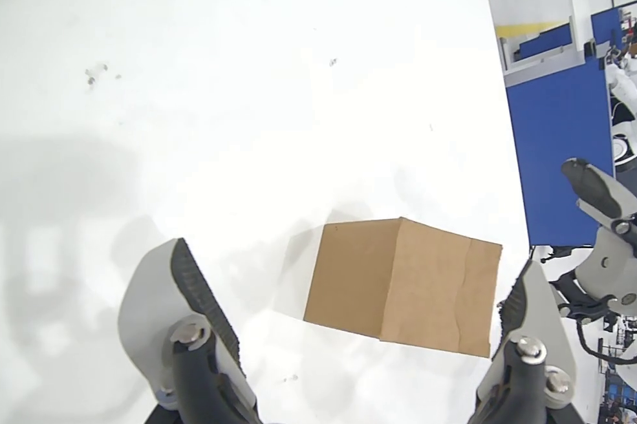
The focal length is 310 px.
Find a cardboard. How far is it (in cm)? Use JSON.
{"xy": [401, 280], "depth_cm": 20.1}
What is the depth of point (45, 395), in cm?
13.4
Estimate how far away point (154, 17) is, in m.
0.162
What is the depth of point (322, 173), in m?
0.254
